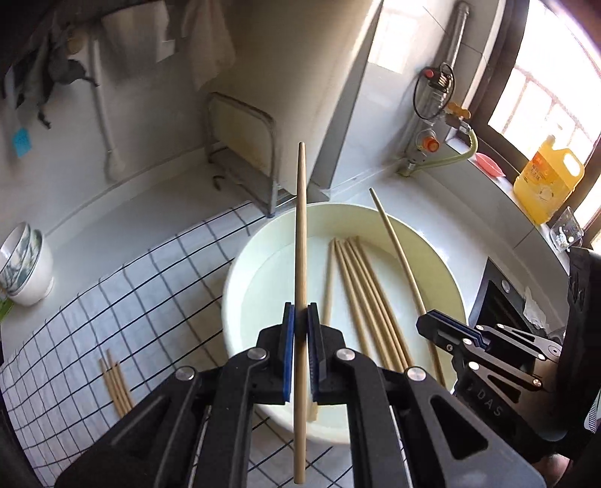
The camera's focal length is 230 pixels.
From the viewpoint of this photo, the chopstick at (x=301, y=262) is 5.3in away.
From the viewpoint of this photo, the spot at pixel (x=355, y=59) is 8.3in away.
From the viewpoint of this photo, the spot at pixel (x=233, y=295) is 8.6in away.
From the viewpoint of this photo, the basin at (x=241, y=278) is 9.6in away.
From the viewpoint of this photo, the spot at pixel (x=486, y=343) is 4.6in away.
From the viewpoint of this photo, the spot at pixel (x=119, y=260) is 11.3in away.
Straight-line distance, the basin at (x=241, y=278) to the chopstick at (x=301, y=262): 5.1in.
